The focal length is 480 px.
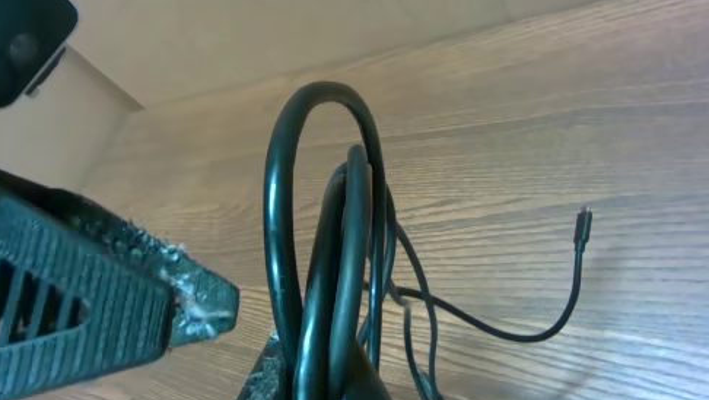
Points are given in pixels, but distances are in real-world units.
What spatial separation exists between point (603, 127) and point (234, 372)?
0.460 metres

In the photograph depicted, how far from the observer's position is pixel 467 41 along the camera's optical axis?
613mm

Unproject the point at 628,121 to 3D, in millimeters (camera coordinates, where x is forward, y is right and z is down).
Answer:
(448, 253, -73)

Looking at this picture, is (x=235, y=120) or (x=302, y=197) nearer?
(x=302, y=197)

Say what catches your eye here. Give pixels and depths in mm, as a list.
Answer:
- small plug [585, 225]: 419 mm

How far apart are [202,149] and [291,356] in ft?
2.597

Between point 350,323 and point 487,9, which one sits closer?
point 350,323

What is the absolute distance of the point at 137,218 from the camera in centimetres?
80.6

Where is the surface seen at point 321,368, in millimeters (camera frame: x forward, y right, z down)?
(73, -5, 26)

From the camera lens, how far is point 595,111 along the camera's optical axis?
18.52 inches

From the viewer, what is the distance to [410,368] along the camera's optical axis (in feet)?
1.415

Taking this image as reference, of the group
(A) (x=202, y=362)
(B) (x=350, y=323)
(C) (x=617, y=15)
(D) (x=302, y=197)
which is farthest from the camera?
(D) (x=302, y=197)

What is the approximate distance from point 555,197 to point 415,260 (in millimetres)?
144

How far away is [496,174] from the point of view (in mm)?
491

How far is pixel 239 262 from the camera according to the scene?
0.617 meters

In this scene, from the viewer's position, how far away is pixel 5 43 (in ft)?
0.431

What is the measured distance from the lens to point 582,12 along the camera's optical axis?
1.773ft

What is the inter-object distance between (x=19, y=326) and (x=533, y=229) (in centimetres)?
42.2
